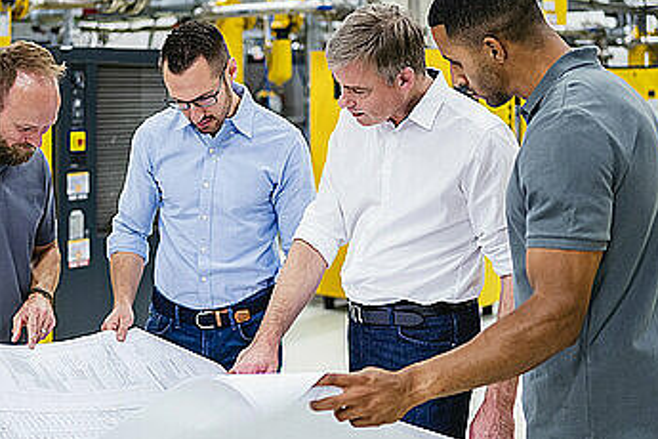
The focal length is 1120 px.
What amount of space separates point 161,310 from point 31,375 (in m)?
0.69

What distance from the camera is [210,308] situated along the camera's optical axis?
2.76 metres

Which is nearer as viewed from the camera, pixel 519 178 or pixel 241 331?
pixel 519 178

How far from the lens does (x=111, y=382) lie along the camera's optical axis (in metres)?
2.26

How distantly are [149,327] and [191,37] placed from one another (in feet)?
2.52

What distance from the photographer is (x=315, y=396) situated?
1663mm

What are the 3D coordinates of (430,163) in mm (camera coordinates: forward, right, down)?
(2486, 222, -124)

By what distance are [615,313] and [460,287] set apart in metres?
0.80

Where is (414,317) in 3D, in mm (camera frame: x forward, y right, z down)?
(2525, 191, 219)

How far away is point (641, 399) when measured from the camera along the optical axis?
176 cm

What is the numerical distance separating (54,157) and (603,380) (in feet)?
12.9

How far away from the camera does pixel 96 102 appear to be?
17.6ft

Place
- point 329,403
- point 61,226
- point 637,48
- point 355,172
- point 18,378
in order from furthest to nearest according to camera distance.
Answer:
point 637,48, point 61,226, point 355,172, point 18,378, point 329,403

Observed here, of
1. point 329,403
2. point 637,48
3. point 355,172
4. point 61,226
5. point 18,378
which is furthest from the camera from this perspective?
point 637,48

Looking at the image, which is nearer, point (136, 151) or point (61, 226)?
point (136, 151)

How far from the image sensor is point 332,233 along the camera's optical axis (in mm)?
2619

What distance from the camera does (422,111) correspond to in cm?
248

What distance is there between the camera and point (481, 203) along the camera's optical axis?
2.46 meters

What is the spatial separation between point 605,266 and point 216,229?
1.27 metres

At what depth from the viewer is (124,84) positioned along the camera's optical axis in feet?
18.2

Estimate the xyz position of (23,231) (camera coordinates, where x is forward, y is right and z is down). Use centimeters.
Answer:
(249, -68, 3)

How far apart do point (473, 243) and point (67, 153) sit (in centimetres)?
315

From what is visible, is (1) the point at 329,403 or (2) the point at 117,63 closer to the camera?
(1) the point at 329,403
